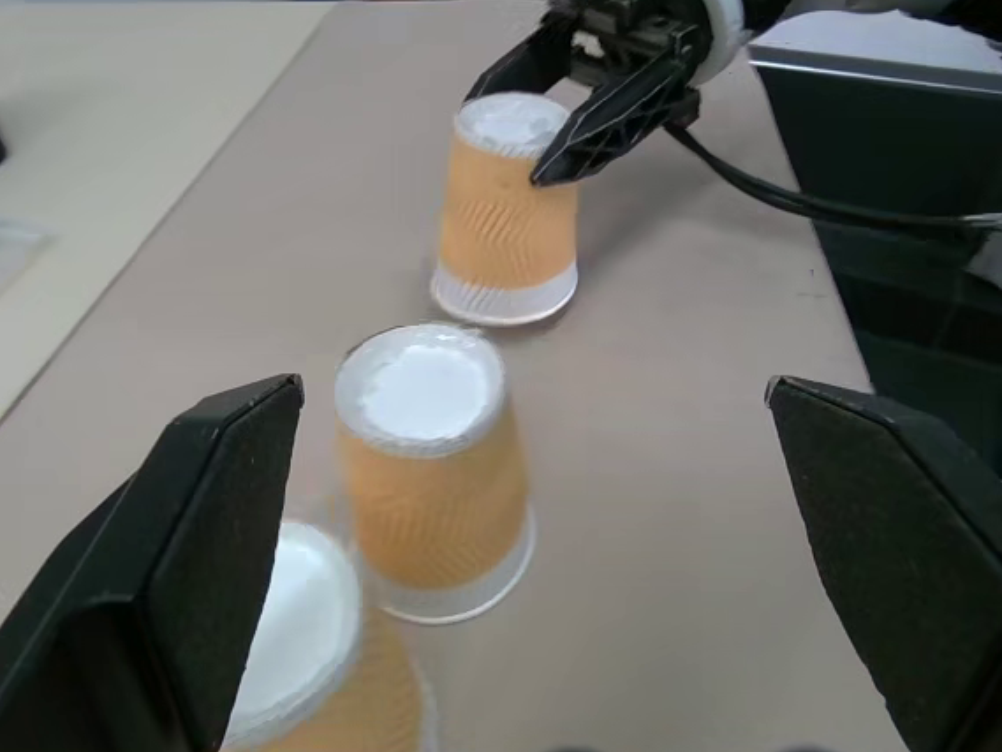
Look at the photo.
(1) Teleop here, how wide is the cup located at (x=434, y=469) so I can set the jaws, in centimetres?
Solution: Approximately 5.7 cm.
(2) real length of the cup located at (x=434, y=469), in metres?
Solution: Approximately 0.104 m.
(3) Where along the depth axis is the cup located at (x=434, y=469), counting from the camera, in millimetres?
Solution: Approximately 198 mm.
